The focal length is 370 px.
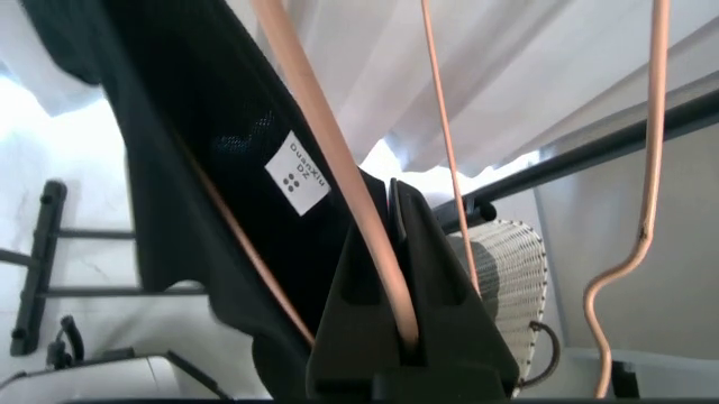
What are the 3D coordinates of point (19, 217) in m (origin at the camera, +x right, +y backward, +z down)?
(-0.808, -0.853, 0.040)

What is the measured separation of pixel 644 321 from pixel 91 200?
166.3cm

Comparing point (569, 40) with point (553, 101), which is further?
point (553, 101)

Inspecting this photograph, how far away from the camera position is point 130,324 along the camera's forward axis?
0.894m

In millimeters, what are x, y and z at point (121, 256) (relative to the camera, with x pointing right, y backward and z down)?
(-608, -925, 144)

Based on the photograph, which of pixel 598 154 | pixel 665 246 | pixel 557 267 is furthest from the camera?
pixel 557 267

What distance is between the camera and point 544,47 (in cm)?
71.5

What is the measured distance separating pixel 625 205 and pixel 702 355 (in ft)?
1.559

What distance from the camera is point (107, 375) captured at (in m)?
0.671

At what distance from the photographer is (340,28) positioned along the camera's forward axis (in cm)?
69.7

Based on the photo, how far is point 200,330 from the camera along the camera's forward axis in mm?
947

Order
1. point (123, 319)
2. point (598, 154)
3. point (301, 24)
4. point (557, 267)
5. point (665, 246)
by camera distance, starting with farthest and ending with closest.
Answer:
1. point (557, 267)
2. point (665, 246)
3. point (123, 319)
4. point (301, 24)
5. point (598, 154)

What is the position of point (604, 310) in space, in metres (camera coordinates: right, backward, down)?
(0.863, -1.259, 0.385)

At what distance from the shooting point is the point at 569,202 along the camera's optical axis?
55.40 inches

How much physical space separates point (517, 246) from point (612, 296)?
0.629 m

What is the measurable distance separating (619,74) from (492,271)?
545 mm

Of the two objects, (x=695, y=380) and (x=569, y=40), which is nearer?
(x=569, y=40)

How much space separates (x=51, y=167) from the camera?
35.29 inches

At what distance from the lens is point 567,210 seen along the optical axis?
1.410 m

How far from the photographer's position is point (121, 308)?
2.939 ft

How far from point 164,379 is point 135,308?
0.294 m

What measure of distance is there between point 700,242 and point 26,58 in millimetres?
1763

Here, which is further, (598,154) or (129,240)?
(129,240)
